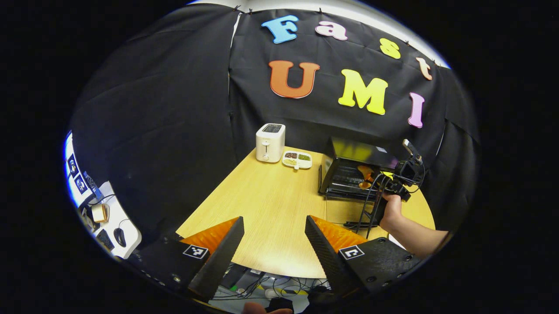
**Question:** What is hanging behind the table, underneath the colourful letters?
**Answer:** It is a black fabric curtain or backdrop.

**Question:** What depth does the camera see pixel 259,216 at? Answer in inches.
**Answer:** 15.7

**Question:** How far does pixel 334,197 lie from the point of view of this shot? Answer in inches.
**Answer:** 18.9

**Question:** How far back from pixel 232,193 is the white toaster near 270,142 along the optical axis? Answer in inches.
**Answer:** 5.6

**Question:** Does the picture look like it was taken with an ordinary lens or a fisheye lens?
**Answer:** It looks like a fisheye lens, since the view is curved and has black, rounded edges.

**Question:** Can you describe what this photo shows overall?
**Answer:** A two-jawed gripper reaches over a light wooden table backed by black fabric with colourful letters on it. On the table are a white appliance, a small white dish and some dark equipment. A person's hand is at the right, by a bundle of black cables.

**Question:** Depth of pixel 367,92 minus depth of the wooden table near 266,205? Answer in inches.
**Answer:** 7.8

